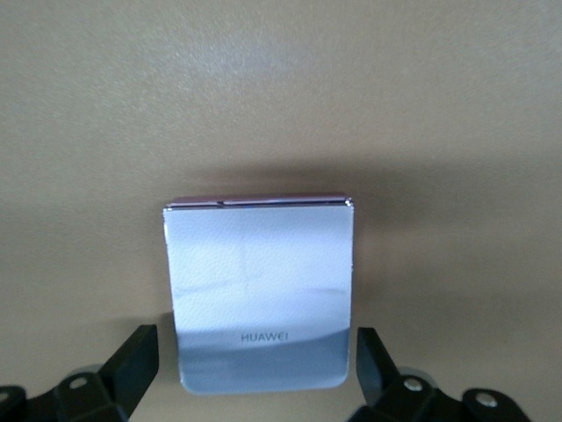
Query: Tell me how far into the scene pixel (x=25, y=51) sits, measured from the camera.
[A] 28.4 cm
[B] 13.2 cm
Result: B
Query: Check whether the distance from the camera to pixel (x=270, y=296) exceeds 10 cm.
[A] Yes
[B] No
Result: A
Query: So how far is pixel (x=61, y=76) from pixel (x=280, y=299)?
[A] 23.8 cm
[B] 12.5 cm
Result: B
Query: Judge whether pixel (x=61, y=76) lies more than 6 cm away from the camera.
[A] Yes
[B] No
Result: A
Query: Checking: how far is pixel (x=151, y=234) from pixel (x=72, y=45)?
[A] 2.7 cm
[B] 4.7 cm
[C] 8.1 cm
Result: C
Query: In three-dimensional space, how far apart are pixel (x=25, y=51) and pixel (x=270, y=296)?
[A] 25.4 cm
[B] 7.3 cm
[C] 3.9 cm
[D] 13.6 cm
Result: D
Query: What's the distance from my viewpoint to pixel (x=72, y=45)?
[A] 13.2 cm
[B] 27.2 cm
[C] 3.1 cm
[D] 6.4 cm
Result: A
